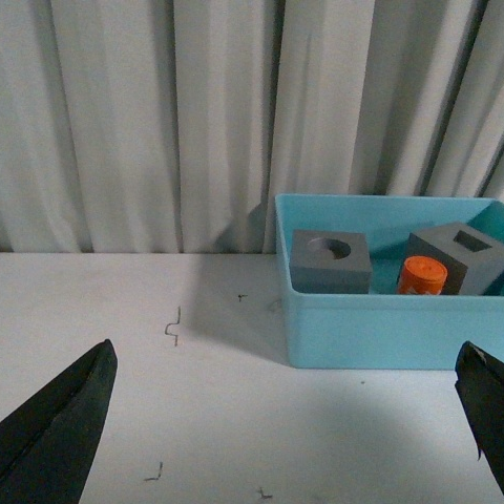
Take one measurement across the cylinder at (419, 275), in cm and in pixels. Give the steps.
True size ≈ 4.8 cm
Endpoints: (400, 275), (447, 275)
Apparent size = 447 - 400 = 47 px
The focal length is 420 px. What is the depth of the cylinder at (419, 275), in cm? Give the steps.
Distance from the camera = focal length * true size / apparent size = 420 * 4.8 / 47 = 42.9 cm
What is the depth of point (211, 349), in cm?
46.7
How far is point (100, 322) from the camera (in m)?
0.501
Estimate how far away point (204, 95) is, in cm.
48.8
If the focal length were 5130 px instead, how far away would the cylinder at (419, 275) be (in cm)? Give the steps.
Distance from the camera = focal length * true size / apparent size = 5130 * 4.8 / 47 = 523.9 cm
